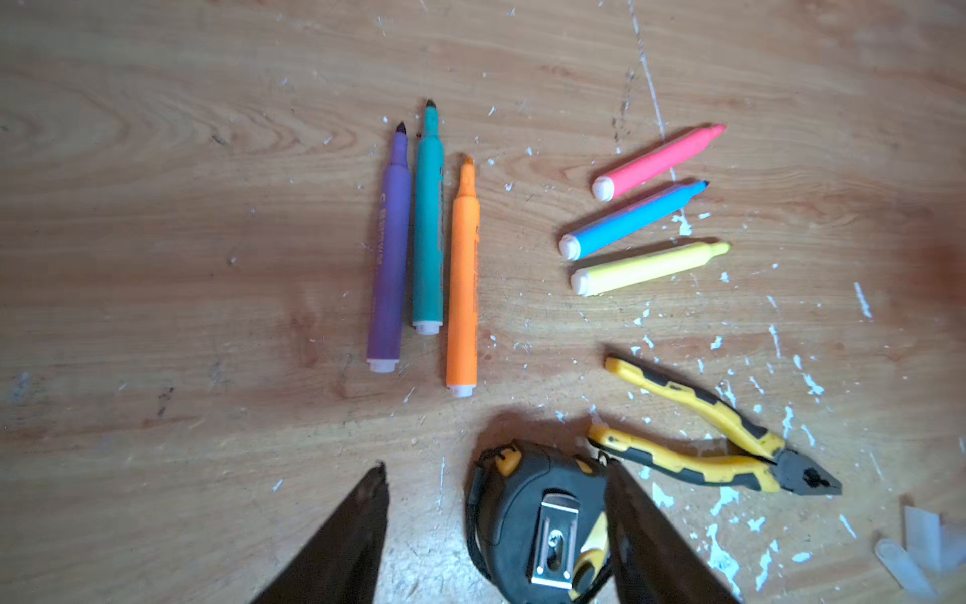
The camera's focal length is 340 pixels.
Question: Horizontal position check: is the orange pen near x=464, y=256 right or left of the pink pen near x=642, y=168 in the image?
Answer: left

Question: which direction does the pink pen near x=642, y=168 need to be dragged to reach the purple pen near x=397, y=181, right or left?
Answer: left

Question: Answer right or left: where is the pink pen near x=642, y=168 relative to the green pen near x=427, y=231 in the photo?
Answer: right

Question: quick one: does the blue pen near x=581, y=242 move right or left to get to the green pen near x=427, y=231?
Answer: left

